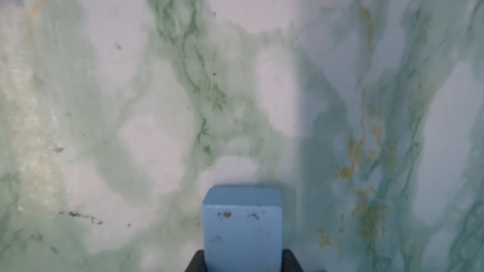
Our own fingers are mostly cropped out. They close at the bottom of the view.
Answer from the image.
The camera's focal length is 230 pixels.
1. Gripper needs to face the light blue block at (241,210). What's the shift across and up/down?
Getting the TCP in line with the light blue block at (241,210) takes 0.1 centimeters to the right and 3.1 centimeters up.
